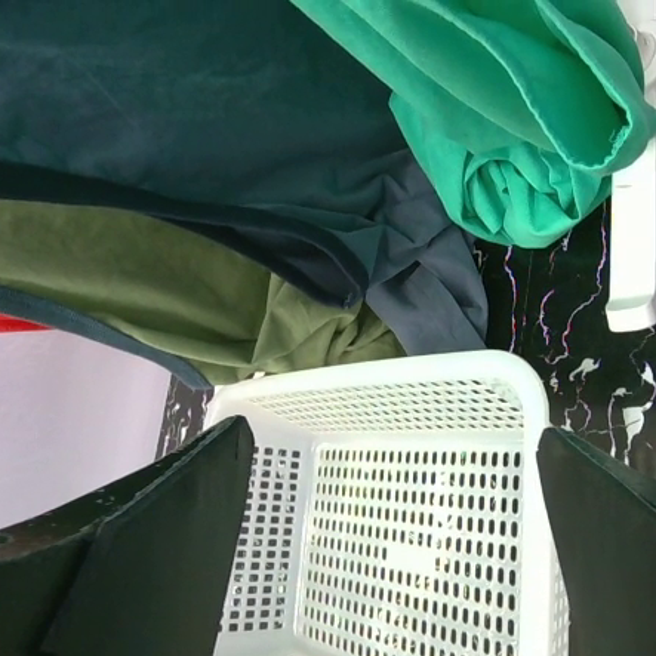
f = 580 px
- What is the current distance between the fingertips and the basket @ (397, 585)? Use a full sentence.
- Measured at the fingertips, my distance to the basket @ (397, 585) is 34.6 centimeters.
